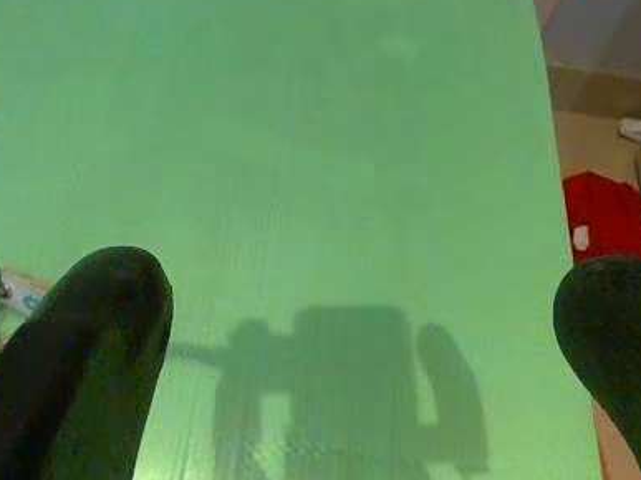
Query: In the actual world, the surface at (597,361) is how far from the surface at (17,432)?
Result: About 2.9 inches
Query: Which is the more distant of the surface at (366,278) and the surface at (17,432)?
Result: The surface at (366,278)
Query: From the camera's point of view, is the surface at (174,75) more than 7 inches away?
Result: Yes
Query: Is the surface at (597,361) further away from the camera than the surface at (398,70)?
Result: No
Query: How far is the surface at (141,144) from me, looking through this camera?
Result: About 12.2 inches
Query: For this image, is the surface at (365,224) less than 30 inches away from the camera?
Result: Yes
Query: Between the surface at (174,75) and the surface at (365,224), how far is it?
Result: About 5.0 inches
